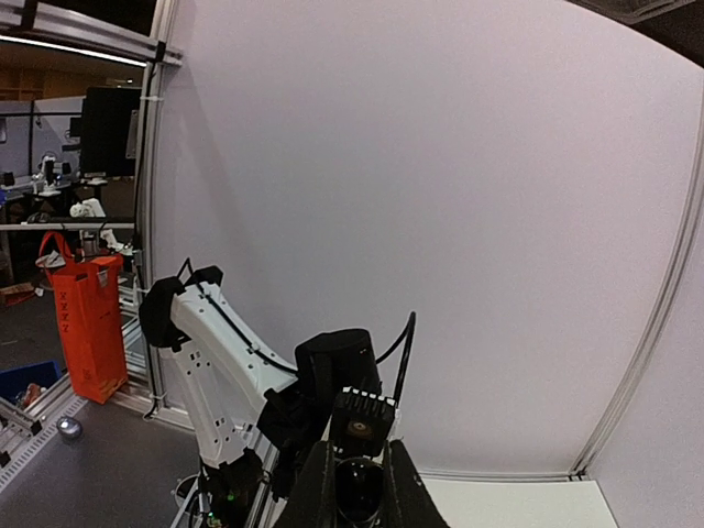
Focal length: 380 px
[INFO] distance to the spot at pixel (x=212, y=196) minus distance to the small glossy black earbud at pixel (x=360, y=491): 54 cm
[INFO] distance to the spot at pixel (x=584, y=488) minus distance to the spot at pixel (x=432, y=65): 12 cm
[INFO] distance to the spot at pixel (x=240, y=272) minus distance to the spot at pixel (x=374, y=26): 14 cm
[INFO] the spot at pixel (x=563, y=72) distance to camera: 50 cm
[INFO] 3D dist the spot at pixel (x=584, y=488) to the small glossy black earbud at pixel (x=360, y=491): 90 cm
